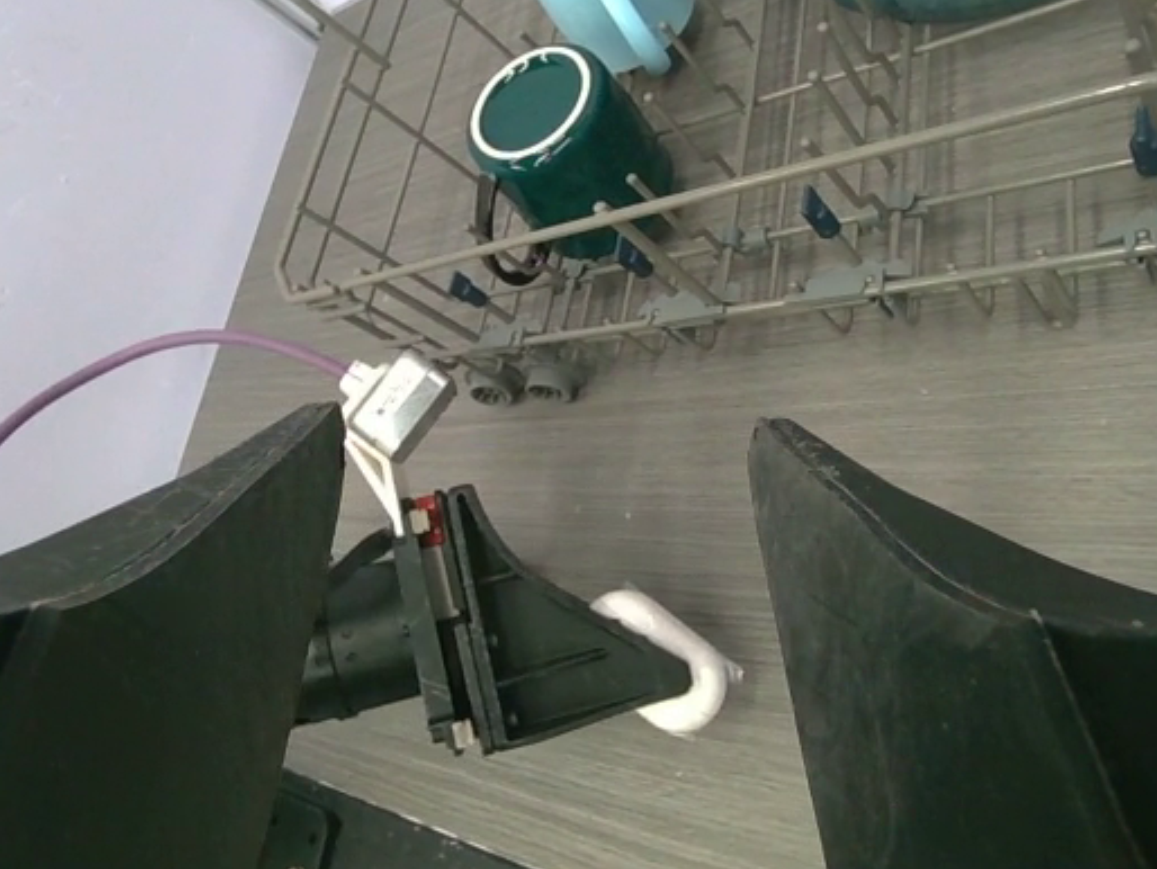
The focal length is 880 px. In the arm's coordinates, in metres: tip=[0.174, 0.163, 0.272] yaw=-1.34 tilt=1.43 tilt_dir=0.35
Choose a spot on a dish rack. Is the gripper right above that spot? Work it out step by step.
Dish rack: pixel (957, 136)
Where the gripper would land: (1004, 658)
Offset right in the picture ≈ 0.058 m (measured in the arm's xy plane; from this camera angle, the point appears left of the landing spot)
Offset up in the picture ≈ 0.109 m
Picture right, in the arm's axes = (cos(yaw), sin(yaw)) = (cos(-1.34), sin(-1.34)) = (0.229, -0.973)
Picture up, in the arm's axes = (-sin(yaw), cos(yaw)) = (0.973, 0.229)
Move = offset right * picture right + offset up * picture up = 0.058 * (0.229, -0.973) + 0.109 * (0.973, 0.229) = (0.119, -0.031) m
Target = tip + move = (0.174, 0.163) + (0.119, -0.031) = (0.293, 0.132) m
Distance to move = sqrt(0.119^2 + (-0.031)^2) = 0.123 m
Lined up (within 0.02 m)? 0.123 >= 0.02, so no
